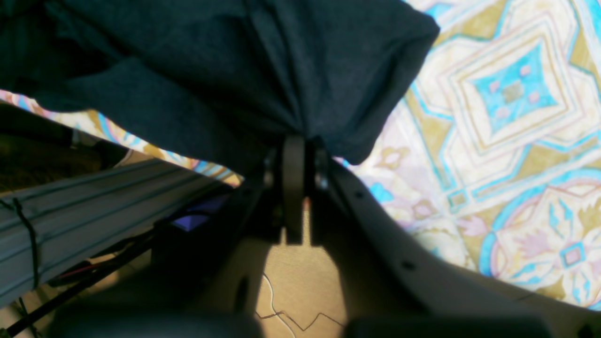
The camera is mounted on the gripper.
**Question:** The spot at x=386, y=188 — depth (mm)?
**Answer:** 140mm

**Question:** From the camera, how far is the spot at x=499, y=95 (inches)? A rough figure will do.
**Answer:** 5in

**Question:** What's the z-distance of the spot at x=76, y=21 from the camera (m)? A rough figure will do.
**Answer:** 0.14m

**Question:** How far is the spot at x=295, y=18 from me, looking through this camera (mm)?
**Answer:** 111mm

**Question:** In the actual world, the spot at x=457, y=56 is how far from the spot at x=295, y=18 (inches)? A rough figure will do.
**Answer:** 3in

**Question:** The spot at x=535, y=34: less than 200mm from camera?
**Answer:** Yes

